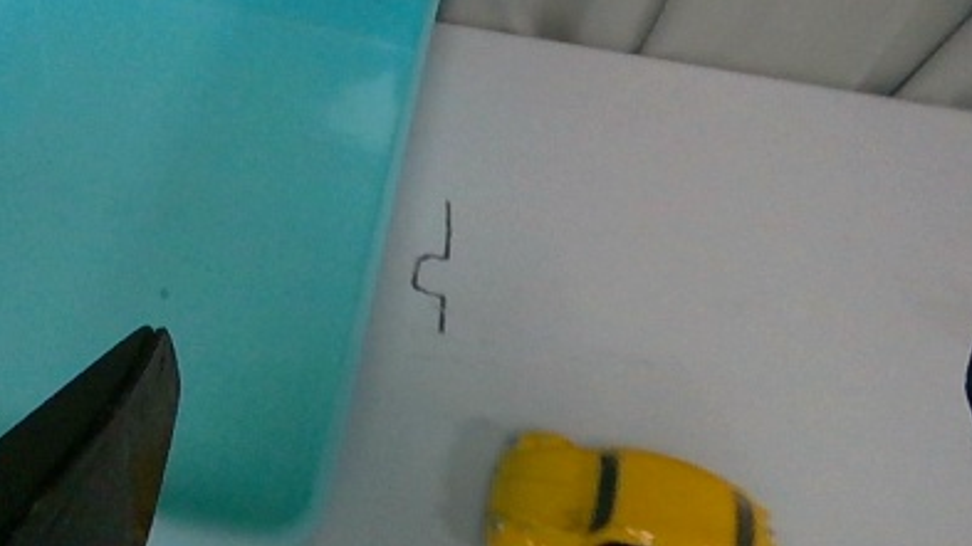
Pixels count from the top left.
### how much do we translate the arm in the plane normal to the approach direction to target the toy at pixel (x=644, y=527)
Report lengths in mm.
right by 50 mm and down by 212 mm

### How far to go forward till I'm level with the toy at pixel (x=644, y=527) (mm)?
approx. 141 mm

